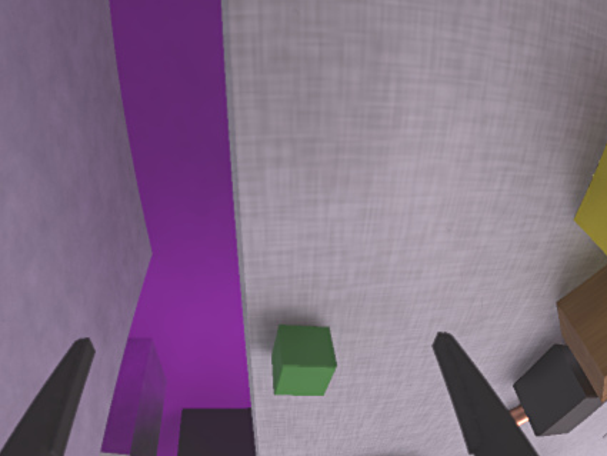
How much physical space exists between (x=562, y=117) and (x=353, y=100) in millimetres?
81

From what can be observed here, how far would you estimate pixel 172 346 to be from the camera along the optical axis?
138.1 centimetres

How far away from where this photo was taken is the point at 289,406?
0.645 feet

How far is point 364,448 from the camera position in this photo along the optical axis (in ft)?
0.789

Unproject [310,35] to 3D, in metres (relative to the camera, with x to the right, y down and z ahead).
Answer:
(0.003, -0.052, 0.099)

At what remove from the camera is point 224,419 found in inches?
63.08

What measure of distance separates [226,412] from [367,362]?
1688mm

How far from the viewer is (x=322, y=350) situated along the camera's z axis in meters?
0.150

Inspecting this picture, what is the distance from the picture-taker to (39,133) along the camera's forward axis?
487 millimetres

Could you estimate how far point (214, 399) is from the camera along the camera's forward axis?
160.8 cm

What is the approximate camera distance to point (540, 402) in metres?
0.193

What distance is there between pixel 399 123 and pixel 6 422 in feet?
1.735

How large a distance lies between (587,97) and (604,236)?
54 mm

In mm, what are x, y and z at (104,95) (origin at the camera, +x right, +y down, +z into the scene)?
(-429, -297, 755)
